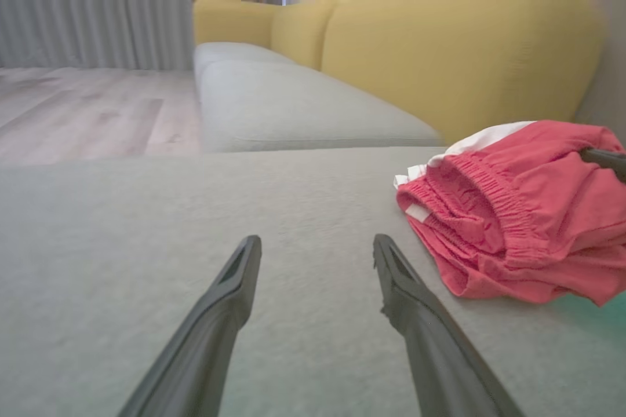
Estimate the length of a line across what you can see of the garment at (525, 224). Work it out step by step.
Physical span ≈ 13.5 cm
Opposite edges: (440, 274), (614, 173)
Span in pixels = √((614 - 440)² + (274 - 173)²) = 201 px
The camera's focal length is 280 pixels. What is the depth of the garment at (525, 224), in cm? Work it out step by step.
Depth = focal length · physical span / span in pixels = 280 · 13.5 / 201 = 18.8 cm
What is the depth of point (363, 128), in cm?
62.2
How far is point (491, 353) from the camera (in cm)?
15.9
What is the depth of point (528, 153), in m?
0.212
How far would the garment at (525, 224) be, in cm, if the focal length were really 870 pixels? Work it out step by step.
Depth = focal length · physical span / span in pixels = 870 · 13.5 / 201 = 58.4 cm
